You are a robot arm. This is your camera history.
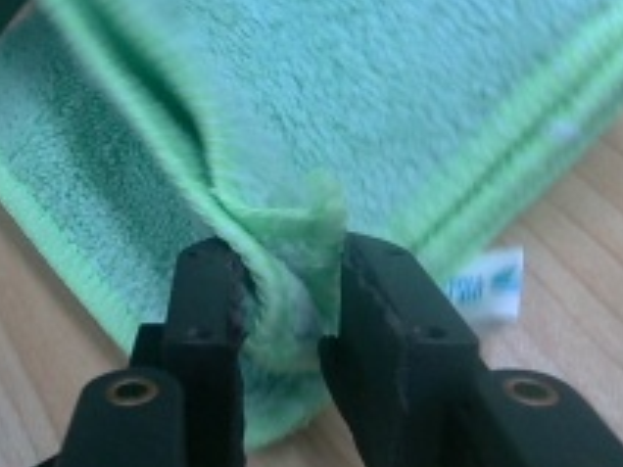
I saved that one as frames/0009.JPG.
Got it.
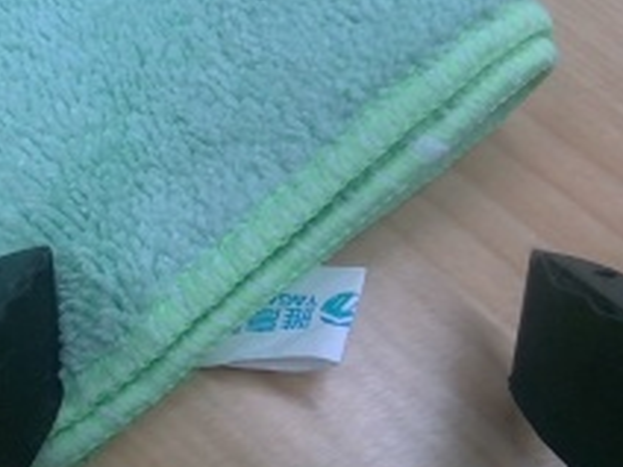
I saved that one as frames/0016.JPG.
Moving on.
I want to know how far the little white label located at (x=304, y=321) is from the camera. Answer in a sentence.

The little white label located at (x=304, y=321) sits about 106 millimetres away.

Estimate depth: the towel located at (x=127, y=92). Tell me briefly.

97 millimetres.

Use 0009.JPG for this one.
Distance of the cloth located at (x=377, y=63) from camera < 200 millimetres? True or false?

true

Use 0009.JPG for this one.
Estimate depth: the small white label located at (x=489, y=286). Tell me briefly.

Roughly 121 millimetres from the viewpoint.

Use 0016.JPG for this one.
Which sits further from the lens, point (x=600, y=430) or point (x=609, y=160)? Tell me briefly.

Point (x=609, y=160), I'd say.

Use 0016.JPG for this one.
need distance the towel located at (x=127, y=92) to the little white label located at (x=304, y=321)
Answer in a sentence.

It comes to 46 millimetres.

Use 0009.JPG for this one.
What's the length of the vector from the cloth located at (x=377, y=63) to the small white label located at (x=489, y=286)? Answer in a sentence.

My estimate is 54 millimetres.

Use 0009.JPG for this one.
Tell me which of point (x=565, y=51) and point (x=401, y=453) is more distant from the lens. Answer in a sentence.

The more distant is point (x=565, y=51).

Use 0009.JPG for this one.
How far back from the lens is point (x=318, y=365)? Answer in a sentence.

It's 106 millimetres away.

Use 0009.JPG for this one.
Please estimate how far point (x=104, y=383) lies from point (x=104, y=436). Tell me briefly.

Best guess: 9 millimetres.

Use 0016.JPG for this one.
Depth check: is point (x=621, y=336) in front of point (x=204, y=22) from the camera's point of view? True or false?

true

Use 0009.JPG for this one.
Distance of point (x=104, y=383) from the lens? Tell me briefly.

Estimated at 68 millimetres.

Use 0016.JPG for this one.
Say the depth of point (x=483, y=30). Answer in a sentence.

I'd estimate 96 millimetres.

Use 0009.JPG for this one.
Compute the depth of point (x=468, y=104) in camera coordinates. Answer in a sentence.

That's 132 millimetres.

